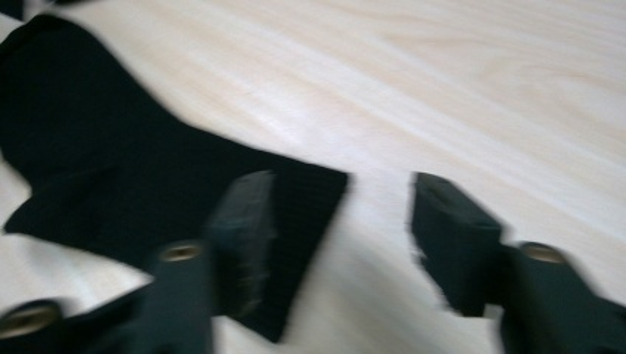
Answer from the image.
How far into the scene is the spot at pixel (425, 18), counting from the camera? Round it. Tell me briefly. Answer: The camera sees the spot at pixel (425, 18) at a depth of 8 in.
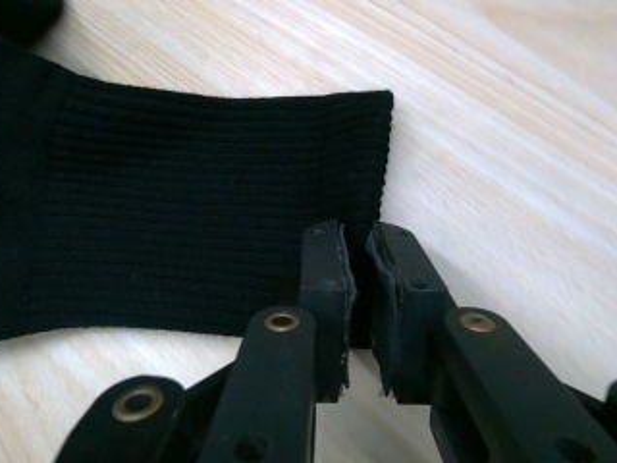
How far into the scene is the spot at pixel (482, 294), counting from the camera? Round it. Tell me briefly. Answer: The camera sees the spot at pixel (482, 294) at a depth of 4 in.
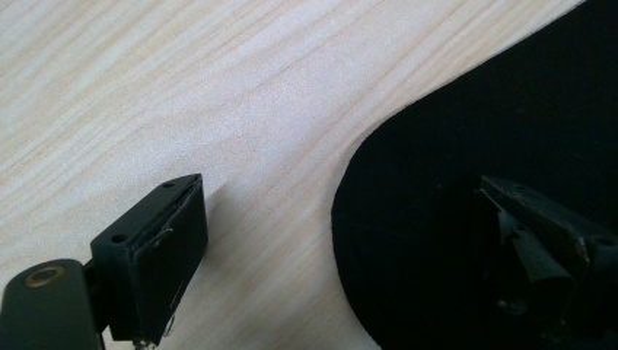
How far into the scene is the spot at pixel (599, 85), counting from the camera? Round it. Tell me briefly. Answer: The camera sees the spot at pixel (599, 85) at a depth of 4 in.
